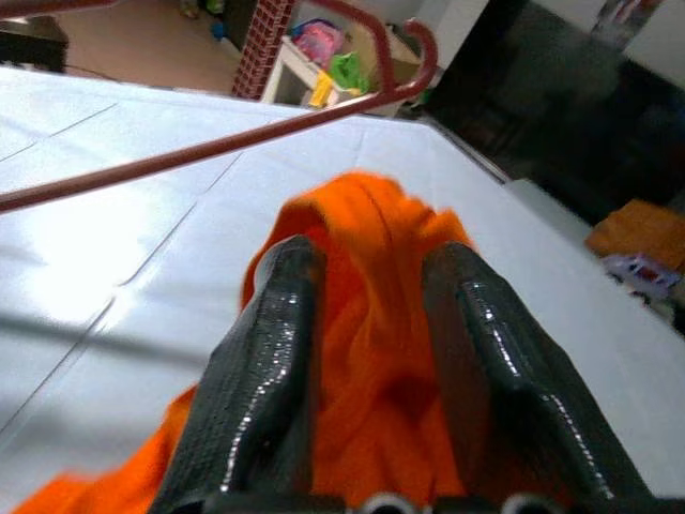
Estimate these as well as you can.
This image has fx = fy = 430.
what's the real distance the spot at pixel 356,200 to the spot at pixel 45,468
That's roughly 16.2cm.

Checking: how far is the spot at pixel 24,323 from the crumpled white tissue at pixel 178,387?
There isn't a crumpled white tissue in this view.

depth from camera for the cloth at pixel 376,321
That's 10.7cm.

